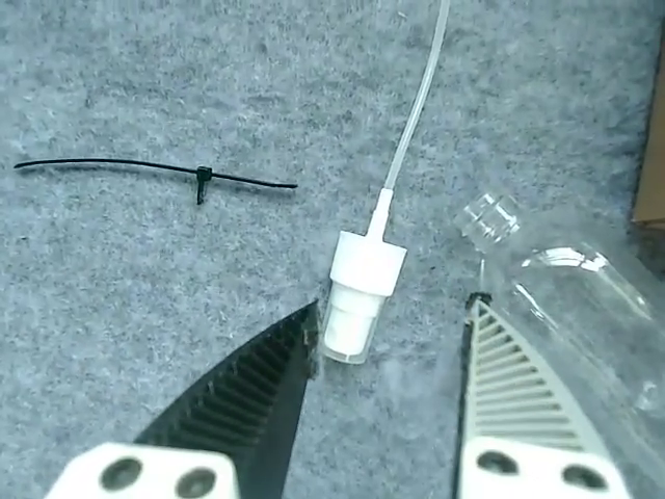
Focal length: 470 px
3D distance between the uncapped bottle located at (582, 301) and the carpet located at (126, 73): 183 millimetres
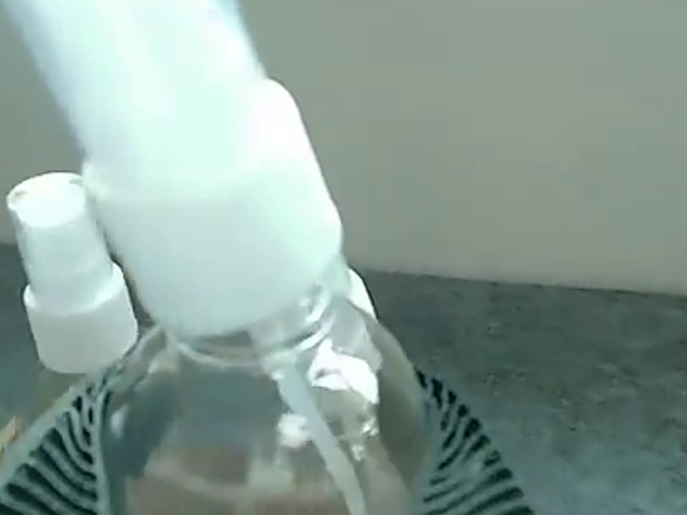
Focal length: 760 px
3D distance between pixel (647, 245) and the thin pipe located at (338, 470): 293 millimetres
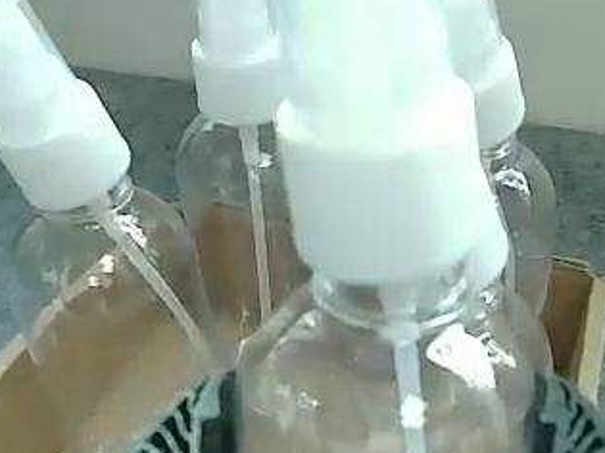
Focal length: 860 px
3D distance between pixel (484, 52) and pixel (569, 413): 86 millimetres
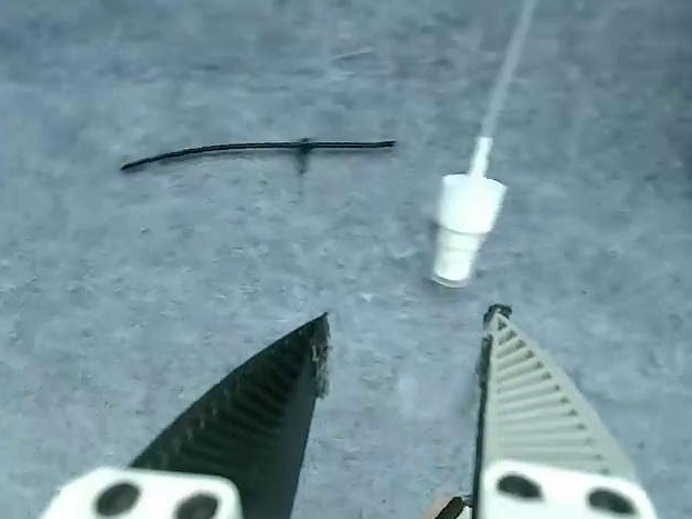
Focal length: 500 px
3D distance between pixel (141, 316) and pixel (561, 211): 186 millimetres
